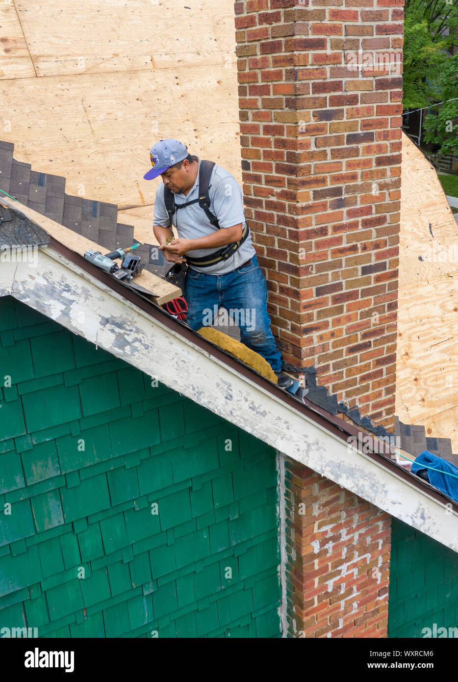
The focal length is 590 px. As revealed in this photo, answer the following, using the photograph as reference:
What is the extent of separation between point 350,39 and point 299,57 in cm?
40

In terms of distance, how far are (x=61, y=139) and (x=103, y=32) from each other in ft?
3.78

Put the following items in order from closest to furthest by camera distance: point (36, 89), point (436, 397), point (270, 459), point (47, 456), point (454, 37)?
point (47, 456)
point (270, 459)
point (36, 89)
point (436, 397)
point (454, 37)

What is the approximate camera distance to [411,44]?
62.6ft

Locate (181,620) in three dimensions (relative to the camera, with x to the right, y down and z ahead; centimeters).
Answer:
(-32, 189, 400)

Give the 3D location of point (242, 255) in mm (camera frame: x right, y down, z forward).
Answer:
(86, -540, 3752)

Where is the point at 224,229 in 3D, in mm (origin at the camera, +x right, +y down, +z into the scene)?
(-25, -666, 3529)

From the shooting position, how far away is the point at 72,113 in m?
5.61

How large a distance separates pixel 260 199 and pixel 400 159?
979 mm

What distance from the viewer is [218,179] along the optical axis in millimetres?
3551

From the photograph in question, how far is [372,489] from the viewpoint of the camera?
3912 millimetres

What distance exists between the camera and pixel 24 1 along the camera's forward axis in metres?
5.37

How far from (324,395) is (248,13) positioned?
7.86 ft

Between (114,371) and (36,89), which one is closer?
(114,371)

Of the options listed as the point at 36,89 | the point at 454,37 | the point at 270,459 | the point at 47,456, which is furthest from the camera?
the point at 454,37

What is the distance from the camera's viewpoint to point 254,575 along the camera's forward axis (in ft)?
14.0

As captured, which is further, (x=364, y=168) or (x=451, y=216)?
(x=451, y=216)

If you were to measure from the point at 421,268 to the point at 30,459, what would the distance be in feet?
18.6

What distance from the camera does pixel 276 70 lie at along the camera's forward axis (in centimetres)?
341

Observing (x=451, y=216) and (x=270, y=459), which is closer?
(x=270, y=459)

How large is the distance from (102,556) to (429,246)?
5.70 m

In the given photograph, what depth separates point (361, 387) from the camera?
13.6ft

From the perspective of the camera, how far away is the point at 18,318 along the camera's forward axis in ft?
9.90
